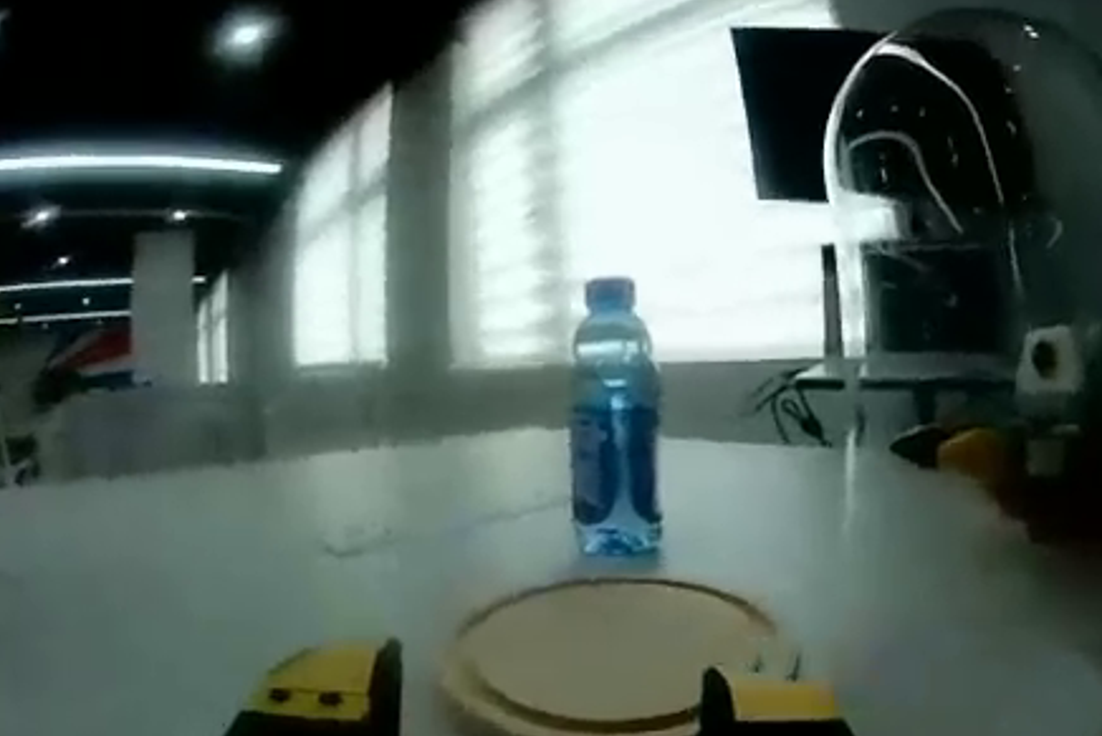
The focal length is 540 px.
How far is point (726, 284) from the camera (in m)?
1.485
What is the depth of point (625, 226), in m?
1.709
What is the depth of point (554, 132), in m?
1.862
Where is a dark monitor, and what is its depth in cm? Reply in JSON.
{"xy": [787, 77], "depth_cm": 84.2}
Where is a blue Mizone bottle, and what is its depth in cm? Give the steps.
Location: (615, 423)
Endpoints: (615, 279), (615, 555)
Apparent size = 555 - 279 = 276 px
Physical size: about 21.5 cm
Depth = focal length * physical size / apparent size = 540 * 21.5 / 276 = 42.1 cm
